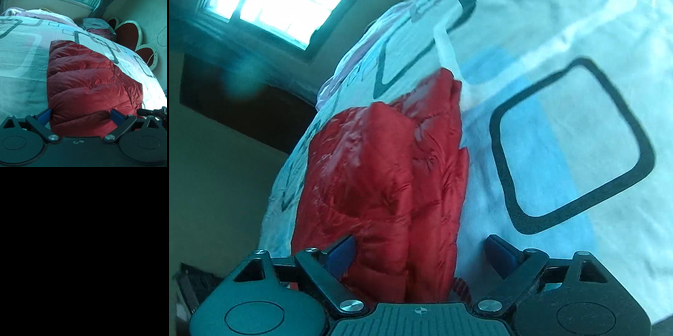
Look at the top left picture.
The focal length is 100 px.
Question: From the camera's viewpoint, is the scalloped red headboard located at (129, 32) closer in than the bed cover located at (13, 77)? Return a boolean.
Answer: False

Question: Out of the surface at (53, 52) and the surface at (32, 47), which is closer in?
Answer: The surface at (53, 52)

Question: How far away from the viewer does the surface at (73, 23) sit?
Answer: 716 millimeters

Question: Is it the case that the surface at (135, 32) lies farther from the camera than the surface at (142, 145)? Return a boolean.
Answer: True

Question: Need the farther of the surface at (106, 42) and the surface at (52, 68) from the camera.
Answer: The surface at (106, 42)

